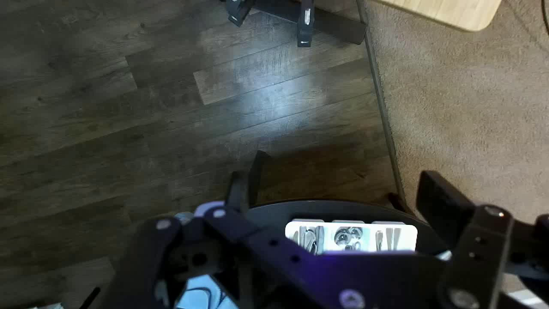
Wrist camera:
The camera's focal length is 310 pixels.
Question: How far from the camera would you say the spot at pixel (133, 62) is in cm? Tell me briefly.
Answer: 131 centimetres or so.

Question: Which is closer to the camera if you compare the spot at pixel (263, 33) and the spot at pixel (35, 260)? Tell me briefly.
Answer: The spot at pixel (263, 33) is the nearer one.

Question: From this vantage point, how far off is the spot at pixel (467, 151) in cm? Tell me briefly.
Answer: Estimated at 131 centimetres.

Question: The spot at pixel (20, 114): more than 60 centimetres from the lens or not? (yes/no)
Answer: yes

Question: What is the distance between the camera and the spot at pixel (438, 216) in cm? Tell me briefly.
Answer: 14 centimetres or so.

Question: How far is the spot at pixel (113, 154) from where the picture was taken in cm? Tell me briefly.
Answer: About 143 centimetres from the camera.

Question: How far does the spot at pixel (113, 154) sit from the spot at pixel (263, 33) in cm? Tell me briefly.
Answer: Roughly 86 centimetres in a straight line.

